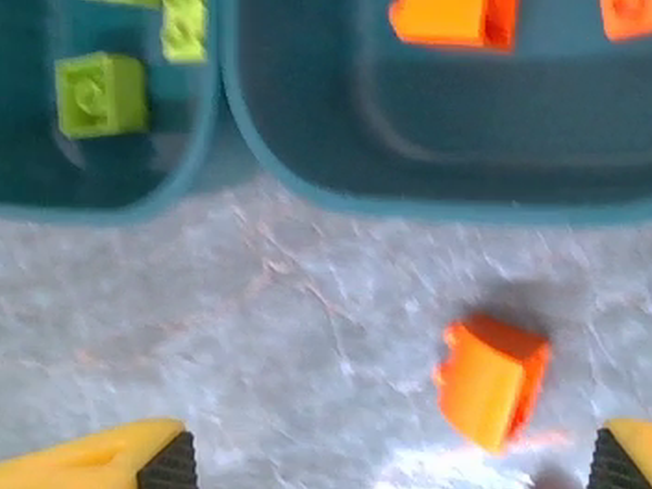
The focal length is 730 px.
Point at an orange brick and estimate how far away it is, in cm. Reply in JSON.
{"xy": [489, 375], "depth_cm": 22.9}
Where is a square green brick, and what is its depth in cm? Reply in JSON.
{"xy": [104, 84], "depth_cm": 31.3}
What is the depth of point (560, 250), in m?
0.25
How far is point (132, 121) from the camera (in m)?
0.32
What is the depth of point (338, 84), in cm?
27.3
